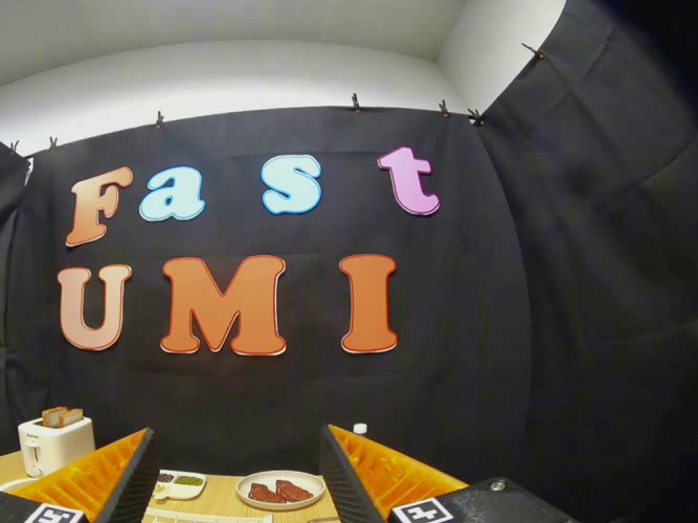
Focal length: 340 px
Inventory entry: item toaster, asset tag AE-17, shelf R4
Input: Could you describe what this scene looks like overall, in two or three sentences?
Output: A dark cloth backdrop is clipped up against a pale wall and decorated with big colourful cut-out letters. Below it is a light wooden table with kitchen things and food on it. The orange-and-black fingers of a gripper reach in from the bottom of the view.
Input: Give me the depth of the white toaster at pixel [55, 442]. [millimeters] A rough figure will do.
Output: The depth is 378 millimetres.
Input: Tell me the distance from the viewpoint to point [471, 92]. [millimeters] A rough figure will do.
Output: Roughly 1733 millimetres from the viewpoint.
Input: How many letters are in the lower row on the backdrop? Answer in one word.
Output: Three
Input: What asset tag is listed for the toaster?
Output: The toaster's asset tag is AE-17.
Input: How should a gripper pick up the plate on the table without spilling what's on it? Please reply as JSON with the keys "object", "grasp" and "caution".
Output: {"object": "plate", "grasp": "pinch the rim firmly from one side", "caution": "keep it level and move slowly so the food does not slide off"}
